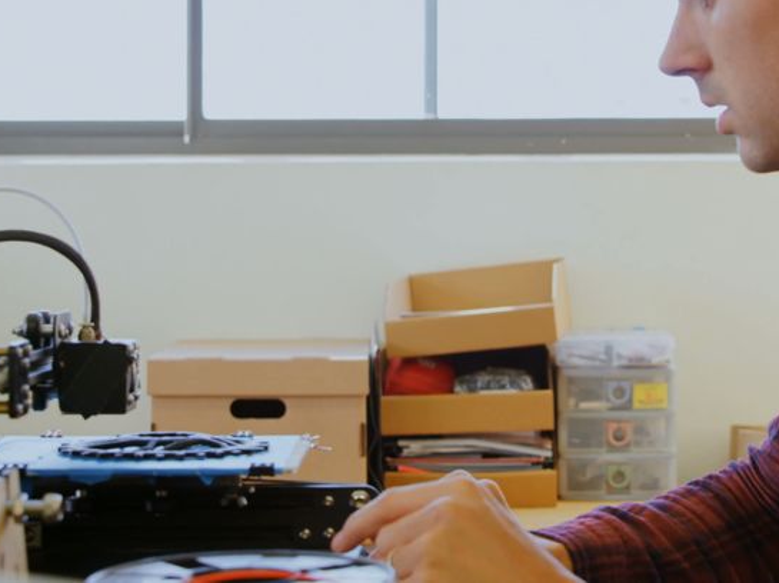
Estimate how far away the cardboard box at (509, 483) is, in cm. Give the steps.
Edges: (384, 488), (558, 488)
Actual size ~ 28.9 cm
Size in pixels = 558 - 384 = 174 px
Focal length ~ 1440 px
Depth = focal length * actual size / size in pixels = 1440 * 28.9 / 174 = 239.2 cm
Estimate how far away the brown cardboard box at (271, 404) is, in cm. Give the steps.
Edges: (149, 411), (368, 411)
Actual size ~ 34.6 cm
Size in pixels = 368 - 149 = 219 px
Depth = focal length * actual size / size in pixels = 1440 * 34.6 / 219 = 227.5 cm
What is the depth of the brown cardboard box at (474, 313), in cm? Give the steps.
Edges: (381, 323), (567, 306)
Actual size ~ 32.8 cm
Size in pixels = sqrt((567 - 381)**2 + (323 - 306)**2) = 187 px
Depth = focal length * actual size / size in pixels = 1440 * 32.8 / 187 = 252.6 cm
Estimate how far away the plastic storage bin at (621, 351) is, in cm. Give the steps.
Edges: (553, 350), (675, 347)
Actual size ~ 21.1 cm
Size in pixels = sqrt((675 - 553)**2 + (350 - 347)**2) = 122 px
Depth = focal length * actual size / size in pixels = 1440 * 21.1 / 122 = 249.0 cm
